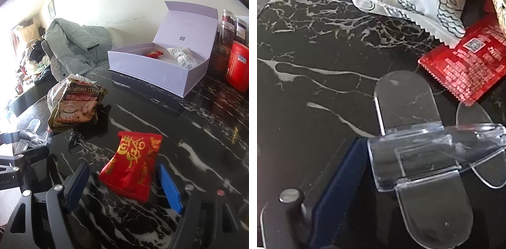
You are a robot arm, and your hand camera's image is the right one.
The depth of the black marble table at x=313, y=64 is 160 mm.
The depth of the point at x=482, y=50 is 135 mm.
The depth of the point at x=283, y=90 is 157 mm.
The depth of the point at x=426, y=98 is 140 mm.
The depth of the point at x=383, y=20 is 164 mm.
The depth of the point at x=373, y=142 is 122 mm.
